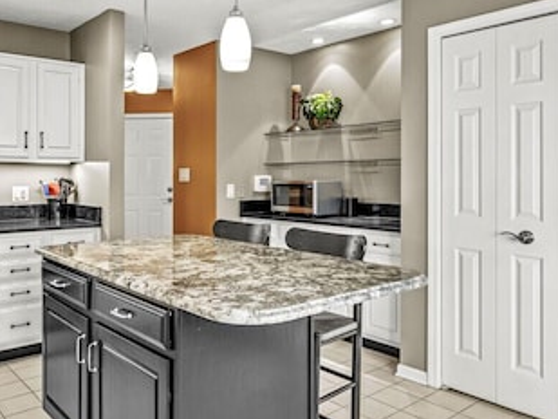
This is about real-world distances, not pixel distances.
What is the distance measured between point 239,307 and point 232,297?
0.11 metres

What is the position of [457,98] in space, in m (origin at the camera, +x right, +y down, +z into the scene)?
(1.02, -0.65, 3.20)

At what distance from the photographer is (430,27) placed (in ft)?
10.8

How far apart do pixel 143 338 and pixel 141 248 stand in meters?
0.77

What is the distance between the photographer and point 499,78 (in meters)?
3.02

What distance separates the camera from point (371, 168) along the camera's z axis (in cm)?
470

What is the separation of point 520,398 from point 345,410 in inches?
36.2

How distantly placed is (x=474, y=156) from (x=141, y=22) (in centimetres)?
269

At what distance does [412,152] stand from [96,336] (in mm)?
2217

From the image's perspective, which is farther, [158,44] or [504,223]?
[158,44]

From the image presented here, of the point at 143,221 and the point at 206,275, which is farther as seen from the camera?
the point at 143,221

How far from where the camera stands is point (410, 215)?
3.47m

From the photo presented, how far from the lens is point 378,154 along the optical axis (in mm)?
4607

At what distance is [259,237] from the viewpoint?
9.61 feet

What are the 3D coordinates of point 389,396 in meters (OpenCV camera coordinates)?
(0.62, 1.07, 3.27)

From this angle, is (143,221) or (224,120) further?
(143,221)

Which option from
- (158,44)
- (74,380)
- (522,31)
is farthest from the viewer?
(158,44)

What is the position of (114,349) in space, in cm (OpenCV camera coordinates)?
(-62, 52, 199)

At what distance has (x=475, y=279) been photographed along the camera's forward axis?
3187 mm

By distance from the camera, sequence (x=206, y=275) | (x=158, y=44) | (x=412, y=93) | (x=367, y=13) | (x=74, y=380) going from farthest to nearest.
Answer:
(x=158, y=44), (x=367, y=13), (x=412, y=93), (x=74, y=380), (x=206, y=275)

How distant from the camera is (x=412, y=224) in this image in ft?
11.4

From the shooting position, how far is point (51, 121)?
3948 mm

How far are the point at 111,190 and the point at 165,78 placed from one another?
9.62 feet
